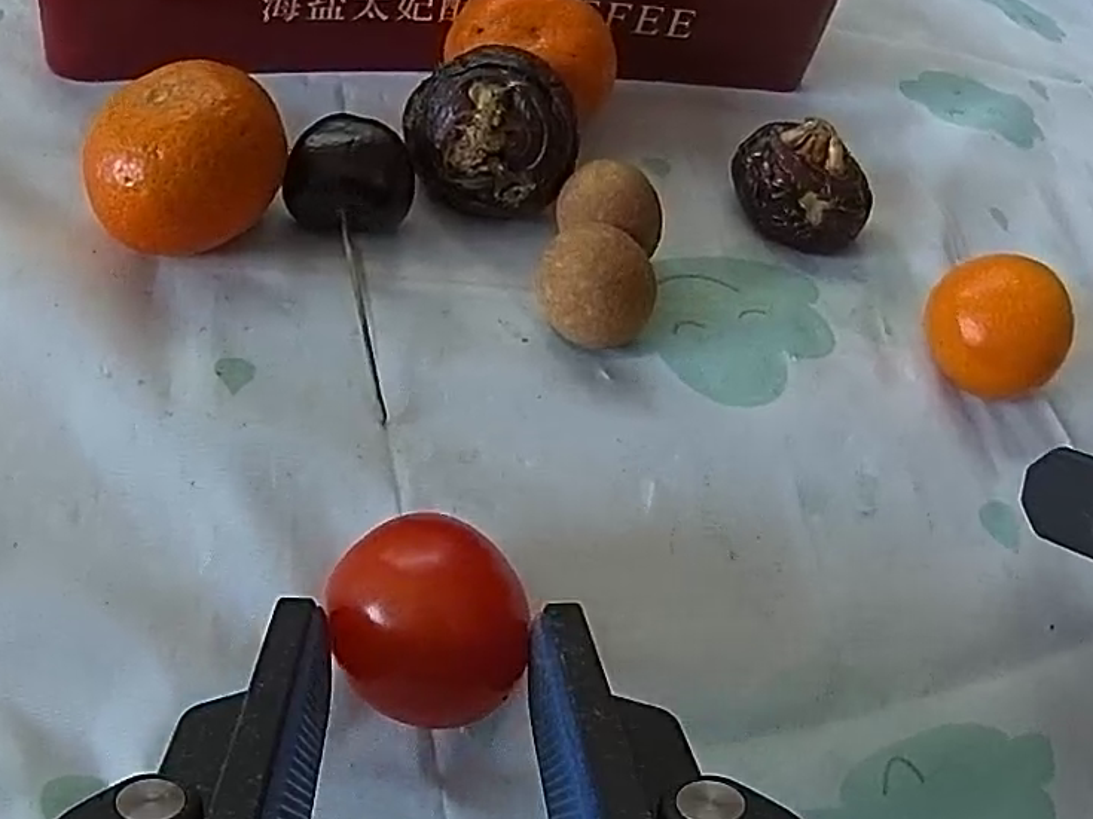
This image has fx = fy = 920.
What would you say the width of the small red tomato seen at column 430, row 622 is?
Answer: 26 millimeters
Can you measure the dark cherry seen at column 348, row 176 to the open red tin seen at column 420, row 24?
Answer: 69 millimeters
